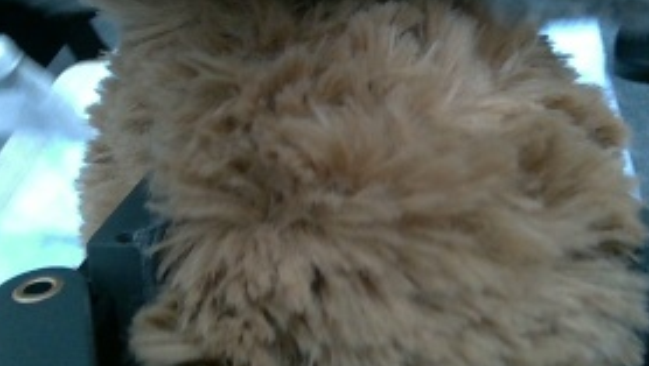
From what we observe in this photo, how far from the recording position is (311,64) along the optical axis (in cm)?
7.1

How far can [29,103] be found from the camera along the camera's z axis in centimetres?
25.5

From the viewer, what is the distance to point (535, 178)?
72 mm

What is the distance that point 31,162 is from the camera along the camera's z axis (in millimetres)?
477

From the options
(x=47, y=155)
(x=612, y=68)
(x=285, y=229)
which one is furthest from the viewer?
(x=47, y=155)

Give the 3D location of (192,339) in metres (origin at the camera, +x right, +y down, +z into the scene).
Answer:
(-0.015, 0.018, 0.061)

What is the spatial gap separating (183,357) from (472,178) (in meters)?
0.04

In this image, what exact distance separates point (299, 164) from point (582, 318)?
0.138 feet

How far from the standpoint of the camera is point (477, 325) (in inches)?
2.45

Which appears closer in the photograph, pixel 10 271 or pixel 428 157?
pixel 428 157

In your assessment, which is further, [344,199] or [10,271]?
[10,271]

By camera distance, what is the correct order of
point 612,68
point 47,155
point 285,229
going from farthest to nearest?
point 47,155
point 612,68
point 285,229

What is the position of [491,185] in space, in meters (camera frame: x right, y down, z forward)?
(0.022, 0.000, 0.067)

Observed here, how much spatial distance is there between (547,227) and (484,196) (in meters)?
0.01

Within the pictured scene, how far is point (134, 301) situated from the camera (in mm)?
74

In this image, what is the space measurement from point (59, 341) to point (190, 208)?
21mm

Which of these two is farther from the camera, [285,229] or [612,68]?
[612,68]

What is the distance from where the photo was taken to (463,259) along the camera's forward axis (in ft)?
0.21

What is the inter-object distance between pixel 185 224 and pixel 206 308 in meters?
0.01

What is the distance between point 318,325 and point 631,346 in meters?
0.04

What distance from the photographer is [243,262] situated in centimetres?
6.2

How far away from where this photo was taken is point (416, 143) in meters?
0.07

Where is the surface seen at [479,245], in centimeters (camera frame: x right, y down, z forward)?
(2.0, 0.8, 6.4)
